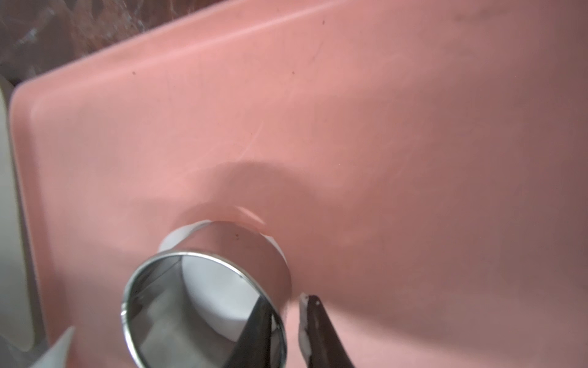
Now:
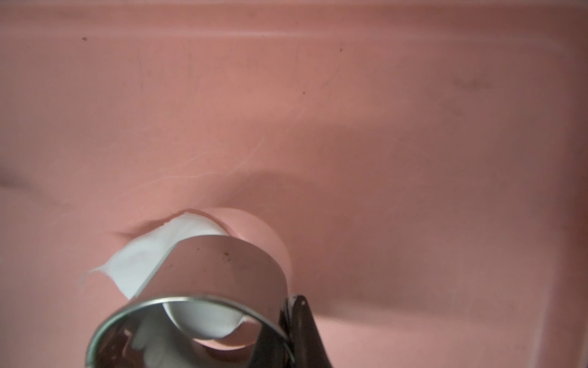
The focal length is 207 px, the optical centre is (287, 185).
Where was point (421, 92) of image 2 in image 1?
[415, 41]
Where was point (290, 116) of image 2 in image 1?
[283, 97]
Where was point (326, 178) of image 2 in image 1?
[322, 151]
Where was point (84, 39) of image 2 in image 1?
[132, 72]
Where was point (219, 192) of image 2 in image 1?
[232, 178]
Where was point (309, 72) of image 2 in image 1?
[296, 52]
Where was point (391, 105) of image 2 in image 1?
[382, 63]
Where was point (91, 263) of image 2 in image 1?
[148, 245]
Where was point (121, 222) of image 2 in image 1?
[164, 211]
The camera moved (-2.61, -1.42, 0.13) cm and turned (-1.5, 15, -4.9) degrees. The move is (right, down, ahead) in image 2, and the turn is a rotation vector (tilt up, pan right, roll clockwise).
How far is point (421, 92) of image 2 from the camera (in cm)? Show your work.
In image 1: (415, 41)
Lens distortion: small, but non-square pixels can throw off triangulation
Depth ≈ 9.0 cm
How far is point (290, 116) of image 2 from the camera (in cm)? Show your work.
In image 1: (283, 97)
Lens distortion: small, but non-square pixels can throw off triangulation
Depth ≈ 9.6 cm
